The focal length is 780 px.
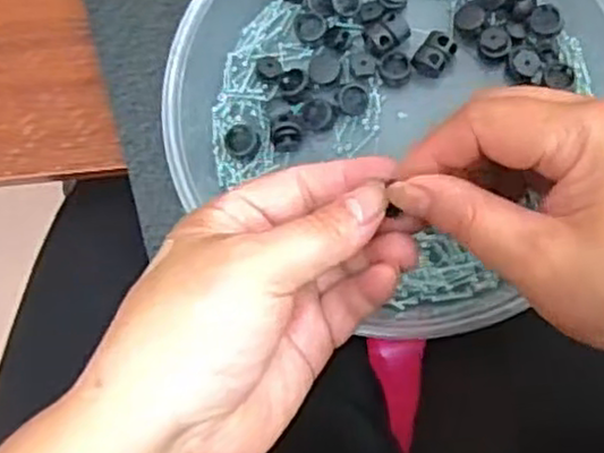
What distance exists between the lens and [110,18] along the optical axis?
17.55 inches

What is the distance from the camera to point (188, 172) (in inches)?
15.01

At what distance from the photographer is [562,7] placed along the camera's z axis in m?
0.398

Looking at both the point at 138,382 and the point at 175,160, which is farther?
the point at 175,160

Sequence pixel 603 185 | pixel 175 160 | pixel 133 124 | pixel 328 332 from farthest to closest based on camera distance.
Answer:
pixel 133 124
pixel 175 160
pixel 328 332
pixel 603 185

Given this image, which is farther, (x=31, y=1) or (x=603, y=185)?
(x=31, y=1)

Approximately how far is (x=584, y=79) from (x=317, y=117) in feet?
0.462

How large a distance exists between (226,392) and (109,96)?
23.7 cm

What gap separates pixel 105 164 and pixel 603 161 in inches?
11.16

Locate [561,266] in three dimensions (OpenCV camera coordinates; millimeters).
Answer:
(82, 13, 242)

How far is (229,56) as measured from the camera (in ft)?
1.388

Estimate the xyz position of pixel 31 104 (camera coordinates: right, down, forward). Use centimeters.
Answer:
(-14.9, -6.9, 44.3)

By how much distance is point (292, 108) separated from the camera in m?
0.407

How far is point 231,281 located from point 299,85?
0.604 ft

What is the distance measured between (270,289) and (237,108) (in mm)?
183

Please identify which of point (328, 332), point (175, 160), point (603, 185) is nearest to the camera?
point (603, 185)

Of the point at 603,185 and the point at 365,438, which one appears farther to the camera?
the point at 365,438

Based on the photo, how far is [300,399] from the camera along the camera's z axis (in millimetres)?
290

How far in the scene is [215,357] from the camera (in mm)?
244

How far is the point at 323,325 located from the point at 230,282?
6.1 centimetres

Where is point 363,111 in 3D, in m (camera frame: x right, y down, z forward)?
(0.032, -0.061, 0.405)

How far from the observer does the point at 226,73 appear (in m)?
0.420

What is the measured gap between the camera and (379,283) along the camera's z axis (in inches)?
11.25
